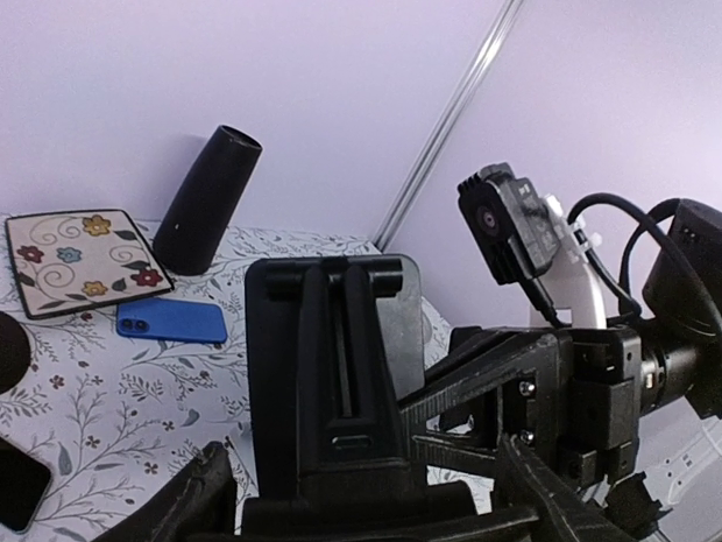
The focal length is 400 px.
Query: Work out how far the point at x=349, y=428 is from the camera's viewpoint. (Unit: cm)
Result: I'd say 8.4 centimetres.
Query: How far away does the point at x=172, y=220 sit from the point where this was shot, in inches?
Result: 20.0 inches.
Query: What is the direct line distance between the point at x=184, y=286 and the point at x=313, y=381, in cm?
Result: roughly 50.9 centimetres
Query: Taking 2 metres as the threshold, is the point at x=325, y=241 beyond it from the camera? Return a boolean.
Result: false
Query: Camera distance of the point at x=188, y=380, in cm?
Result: Somewhere near 41.5 centimetres.
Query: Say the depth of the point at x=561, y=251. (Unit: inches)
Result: The point at x=561, y=251 sits about 6.6 inches away.
